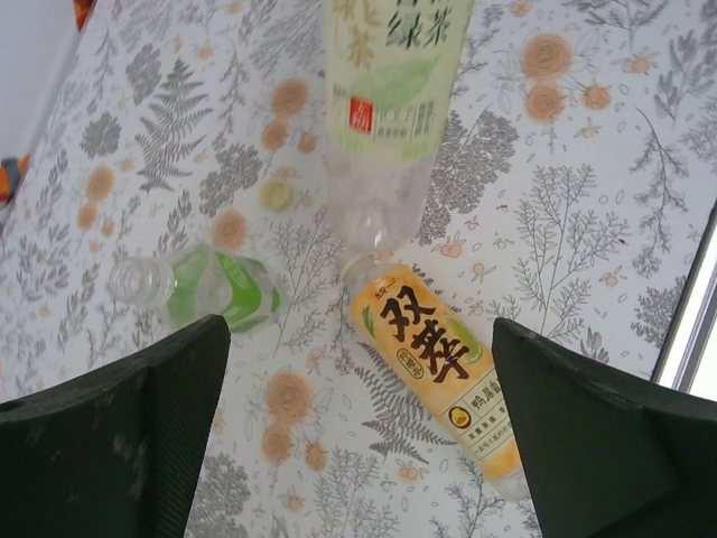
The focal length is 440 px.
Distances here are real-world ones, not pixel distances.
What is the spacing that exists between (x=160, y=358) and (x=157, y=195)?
1.384 ft

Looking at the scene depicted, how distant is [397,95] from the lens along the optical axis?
18.8cm

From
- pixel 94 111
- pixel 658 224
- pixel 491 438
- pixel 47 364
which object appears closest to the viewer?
pixel 491 438

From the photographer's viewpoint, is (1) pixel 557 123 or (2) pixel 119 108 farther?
(2) pixel 119 108

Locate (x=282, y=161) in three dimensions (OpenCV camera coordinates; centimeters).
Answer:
(-7.0, -10.6, 43.2)

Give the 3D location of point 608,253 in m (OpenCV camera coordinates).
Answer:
(0.192, -0.012, 0.328)

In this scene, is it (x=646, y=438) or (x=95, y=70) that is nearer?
(x=646, y=438)

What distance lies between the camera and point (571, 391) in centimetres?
9.7

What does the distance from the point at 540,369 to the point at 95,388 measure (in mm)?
102

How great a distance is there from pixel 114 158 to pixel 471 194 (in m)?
0.407

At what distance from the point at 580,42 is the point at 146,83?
1.497 ft

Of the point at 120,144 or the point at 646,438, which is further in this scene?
the point at 120,144

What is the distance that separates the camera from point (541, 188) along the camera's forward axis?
0.350 m

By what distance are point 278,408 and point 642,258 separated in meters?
0.320

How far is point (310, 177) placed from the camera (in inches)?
16.51

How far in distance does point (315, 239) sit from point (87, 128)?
34.4 centimetres

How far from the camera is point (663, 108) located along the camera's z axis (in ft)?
1.083

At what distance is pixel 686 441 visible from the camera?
6.4 cm

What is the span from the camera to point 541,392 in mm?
113

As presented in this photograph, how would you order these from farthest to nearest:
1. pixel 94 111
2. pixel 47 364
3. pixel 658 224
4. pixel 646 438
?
pixel 94 111 > pixel 47 364 > pixel 658 224 > pixel 646 438

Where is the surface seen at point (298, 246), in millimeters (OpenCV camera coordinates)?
(-52, -22, 413)

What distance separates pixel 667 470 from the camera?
0.068 m

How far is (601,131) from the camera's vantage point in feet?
1.121
